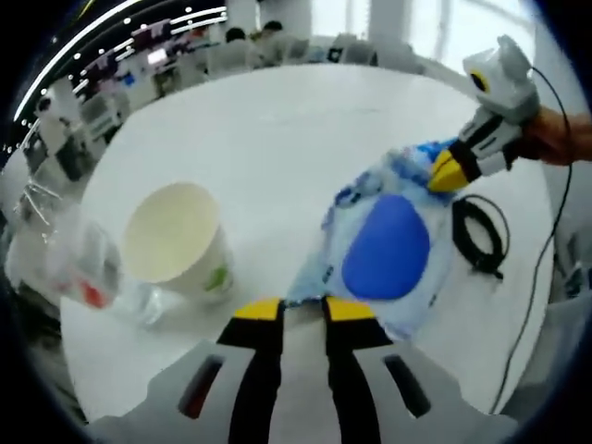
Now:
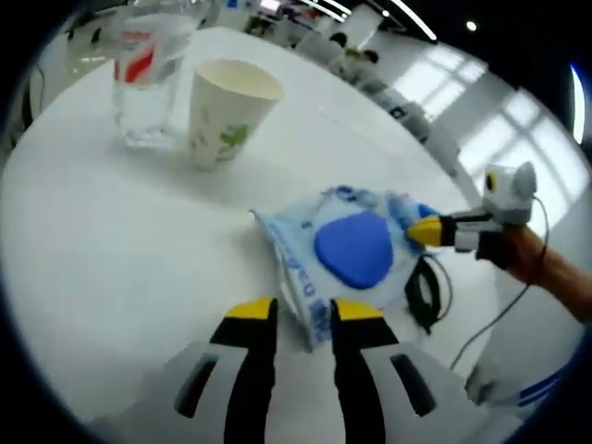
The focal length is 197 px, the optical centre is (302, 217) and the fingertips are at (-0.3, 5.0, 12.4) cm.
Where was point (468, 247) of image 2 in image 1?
[497, 168]
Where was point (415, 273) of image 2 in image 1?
[457, 223]
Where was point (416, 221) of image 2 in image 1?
[431, 170]
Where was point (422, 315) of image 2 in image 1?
[487, 263]
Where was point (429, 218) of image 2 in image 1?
[441, 158]
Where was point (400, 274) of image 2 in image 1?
[443, 238]
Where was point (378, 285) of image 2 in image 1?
[425, 272]
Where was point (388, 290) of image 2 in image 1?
[436, 269]
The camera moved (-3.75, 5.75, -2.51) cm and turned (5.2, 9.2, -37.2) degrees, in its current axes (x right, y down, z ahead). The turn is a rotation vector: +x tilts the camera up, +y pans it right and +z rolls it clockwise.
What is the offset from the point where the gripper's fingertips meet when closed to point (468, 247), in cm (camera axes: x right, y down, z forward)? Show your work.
In image 1: (497, 168)
Lens distortion: too large to triangulate
Estimated depth ≈ 16.5 cm
Right of the camera ≈ 19.1 cm
Down from the camera ≈ 3.4 cm
Offset = (right, down, depth) - fingertips = (19.1, 3.4, 16.5) - (-0.3, 5.0, 12.4) = (19.4, -1.6, 4.1) cm
Between the fingers? no
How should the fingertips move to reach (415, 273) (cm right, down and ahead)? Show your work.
In image 1: (457, 223)
Lens distortion: too large to triangulate
Estimated depth ≈ 21.9 cm
Right of the camera ≈ 14.7 cm
Down from the camera ≈ 7.2 cm
Offset = (right, down, depth) - fingertips = (14.7, 7.2, 21.9) - (-0.3, 5.0, 12.4) = (15.0, 2.2, 9.5) cm
Between the fingers? no
